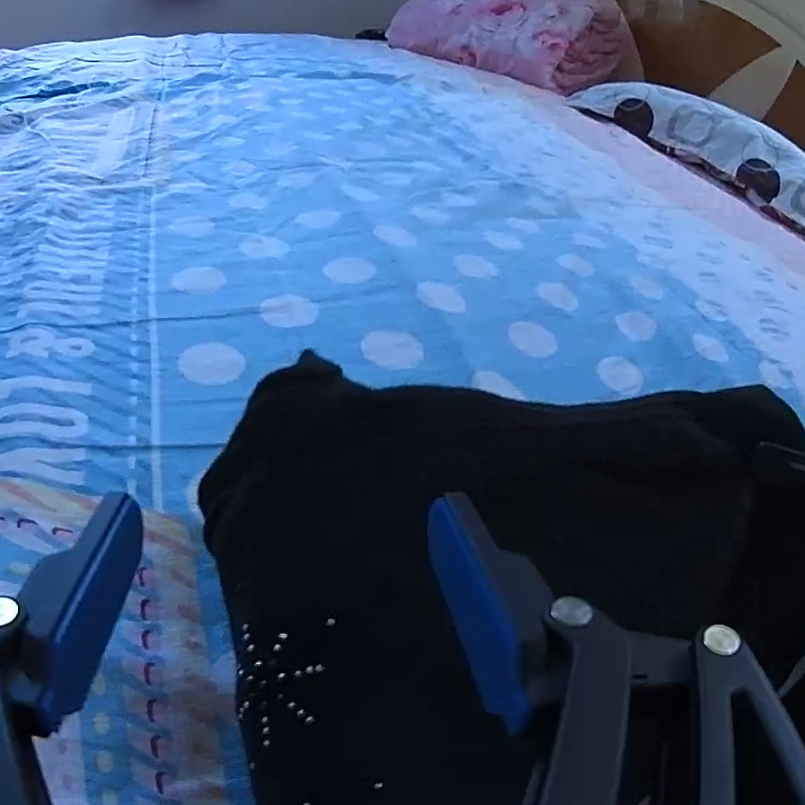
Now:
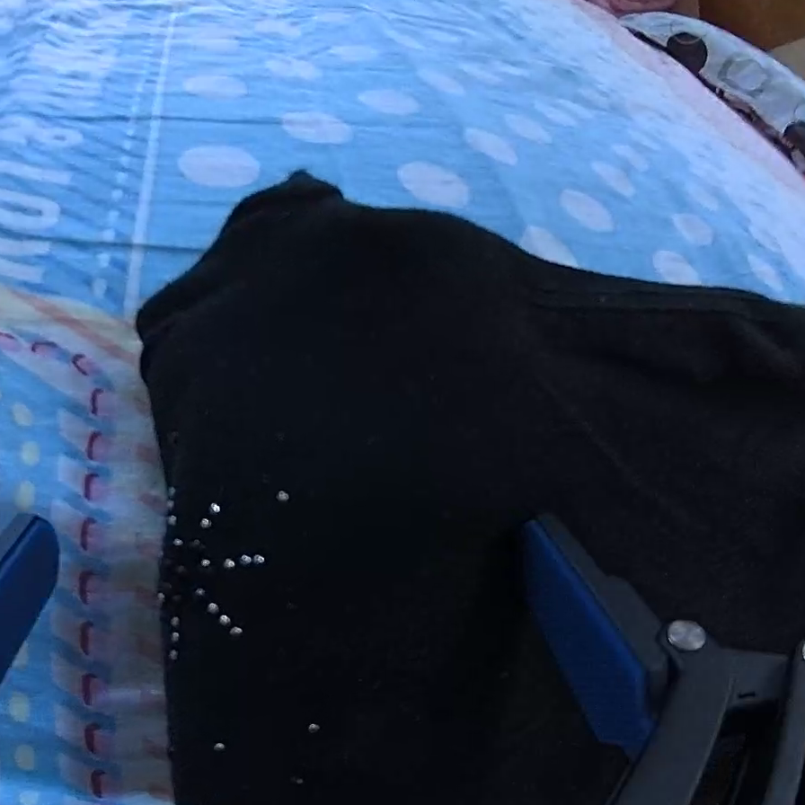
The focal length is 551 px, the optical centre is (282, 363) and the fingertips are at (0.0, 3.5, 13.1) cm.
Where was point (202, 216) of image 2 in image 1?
[205, 414]
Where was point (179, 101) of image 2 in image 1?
[170, 299]
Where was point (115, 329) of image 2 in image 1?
[150, 518]
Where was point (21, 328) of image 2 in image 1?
[75, 523]
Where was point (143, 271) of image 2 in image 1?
[164, 469]
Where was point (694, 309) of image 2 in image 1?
[635, 418]
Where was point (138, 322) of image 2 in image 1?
[197, 499]
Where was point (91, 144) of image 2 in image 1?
[102, 352]
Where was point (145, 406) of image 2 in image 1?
[184, 574]
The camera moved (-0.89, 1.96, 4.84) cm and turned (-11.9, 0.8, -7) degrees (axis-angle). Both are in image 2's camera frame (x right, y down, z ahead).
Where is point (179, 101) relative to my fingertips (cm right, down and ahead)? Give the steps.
Match in image 1: (170, 299)
Lens distortion: too large to triangulate
Estimated depth ≈ 23.0 cm
Right of the camera ≈ -4.8 cm
Down from the camera ≈ -12.1 cm
From the fingertips = (right, down, depth) − fingertips = (-4.8, -12.1, 23.0) − (0.0, 3.5, 13.1) = (-4.8, -15.6, 9.9) cm
Would closing now pinch that exact spot? no
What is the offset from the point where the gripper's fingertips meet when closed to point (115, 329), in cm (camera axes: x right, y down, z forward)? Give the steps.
Match in image 1: (150, 518)
Lens distortion: too large to triangulate
Estimated depth ≈ 15.0 cm
Right of the camera ≈ -4.7 cm
Down from the camera ≈ -1.0 cm
From the fingertips = (right, down, depth) − fingertips = (-4.7, -1.0, 15.0) − (0.0, 3.5, 13.1) = (-4.7, -4.5, 1.9) cm
Would closing now pinch that exact spot? no
